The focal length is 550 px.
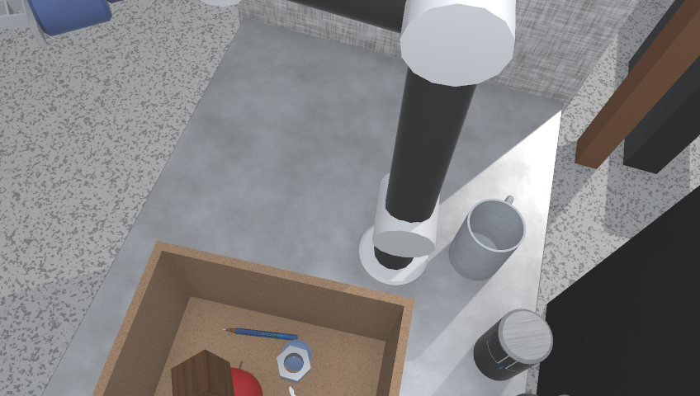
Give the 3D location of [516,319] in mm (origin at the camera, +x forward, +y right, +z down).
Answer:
(659, 200, 146)

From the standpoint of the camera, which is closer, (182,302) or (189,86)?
(182,302)

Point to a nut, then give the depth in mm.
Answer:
[290, 353], 682 mm

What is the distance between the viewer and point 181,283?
714mm

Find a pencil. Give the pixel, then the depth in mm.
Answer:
(262, 333), 742 mm

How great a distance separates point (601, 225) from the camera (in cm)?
194.4

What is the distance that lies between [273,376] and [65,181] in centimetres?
148.8

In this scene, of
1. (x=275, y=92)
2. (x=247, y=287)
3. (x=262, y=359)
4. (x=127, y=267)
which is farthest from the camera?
(x=275, y=92)

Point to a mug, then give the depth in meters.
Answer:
(493, 233), 0.820 meters

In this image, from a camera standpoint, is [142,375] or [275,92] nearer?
[142,375]

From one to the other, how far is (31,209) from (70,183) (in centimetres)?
14.4

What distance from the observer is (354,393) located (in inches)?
28.38

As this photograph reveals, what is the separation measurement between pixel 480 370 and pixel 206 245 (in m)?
0.426

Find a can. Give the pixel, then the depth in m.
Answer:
(513, 345), 0.644 m

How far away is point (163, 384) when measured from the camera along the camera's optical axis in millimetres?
711

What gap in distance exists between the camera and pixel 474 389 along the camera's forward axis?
2.415ft

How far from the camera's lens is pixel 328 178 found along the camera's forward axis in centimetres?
87.4

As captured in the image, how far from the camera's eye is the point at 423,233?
63.5cm

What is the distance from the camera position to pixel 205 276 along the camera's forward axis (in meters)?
0.672

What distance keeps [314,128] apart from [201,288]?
33.6 centimetres

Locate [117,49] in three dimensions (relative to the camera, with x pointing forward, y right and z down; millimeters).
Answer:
(2173, -920, -587)
